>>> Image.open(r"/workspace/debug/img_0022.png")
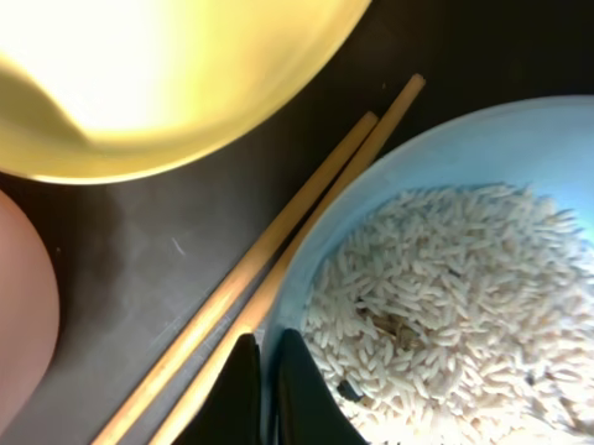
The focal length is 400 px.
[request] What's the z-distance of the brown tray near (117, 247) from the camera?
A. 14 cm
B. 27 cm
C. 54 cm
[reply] A
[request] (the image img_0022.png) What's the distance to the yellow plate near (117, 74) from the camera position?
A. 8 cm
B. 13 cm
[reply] B
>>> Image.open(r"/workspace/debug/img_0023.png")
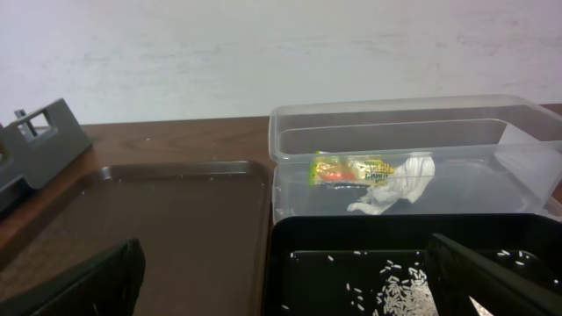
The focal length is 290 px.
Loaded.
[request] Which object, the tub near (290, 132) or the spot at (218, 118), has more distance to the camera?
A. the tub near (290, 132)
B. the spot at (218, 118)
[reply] B
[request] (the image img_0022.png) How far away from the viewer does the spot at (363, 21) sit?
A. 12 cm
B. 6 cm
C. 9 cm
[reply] A
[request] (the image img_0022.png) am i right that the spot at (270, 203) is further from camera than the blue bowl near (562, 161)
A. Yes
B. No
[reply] A
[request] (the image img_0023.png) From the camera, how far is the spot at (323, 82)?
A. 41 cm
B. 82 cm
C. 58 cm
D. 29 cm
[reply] C
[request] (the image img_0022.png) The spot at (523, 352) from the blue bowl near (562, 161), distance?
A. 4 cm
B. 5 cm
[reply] B
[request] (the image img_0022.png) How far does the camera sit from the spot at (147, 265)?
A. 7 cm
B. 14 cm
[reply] B
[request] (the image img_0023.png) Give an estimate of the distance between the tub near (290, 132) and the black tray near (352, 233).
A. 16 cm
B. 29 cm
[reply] A
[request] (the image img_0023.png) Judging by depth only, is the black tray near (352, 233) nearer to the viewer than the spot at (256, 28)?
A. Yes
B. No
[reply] A
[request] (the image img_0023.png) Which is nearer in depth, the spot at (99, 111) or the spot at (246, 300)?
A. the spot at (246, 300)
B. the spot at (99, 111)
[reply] A
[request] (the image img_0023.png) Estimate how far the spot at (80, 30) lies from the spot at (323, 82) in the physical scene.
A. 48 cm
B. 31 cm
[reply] A
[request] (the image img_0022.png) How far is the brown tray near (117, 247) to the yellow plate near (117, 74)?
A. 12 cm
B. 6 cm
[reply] B
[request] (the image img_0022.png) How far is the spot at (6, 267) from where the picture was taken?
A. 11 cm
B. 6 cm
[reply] A
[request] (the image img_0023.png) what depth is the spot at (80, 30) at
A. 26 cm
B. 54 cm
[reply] B
